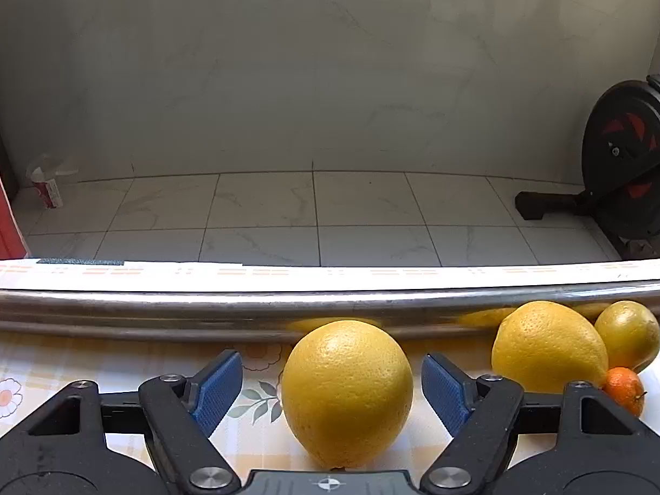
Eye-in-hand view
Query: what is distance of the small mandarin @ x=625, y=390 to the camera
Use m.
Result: approximately 0.162 meters
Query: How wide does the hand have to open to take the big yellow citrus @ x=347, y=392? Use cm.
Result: approximately 5.6 centimeters
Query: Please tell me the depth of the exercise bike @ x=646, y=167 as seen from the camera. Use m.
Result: approximately 0.821 meters
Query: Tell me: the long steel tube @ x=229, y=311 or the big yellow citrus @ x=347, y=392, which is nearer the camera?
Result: the big yellow citrus
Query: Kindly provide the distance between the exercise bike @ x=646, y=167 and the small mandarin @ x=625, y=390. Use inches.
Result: approximately 39.9 inches
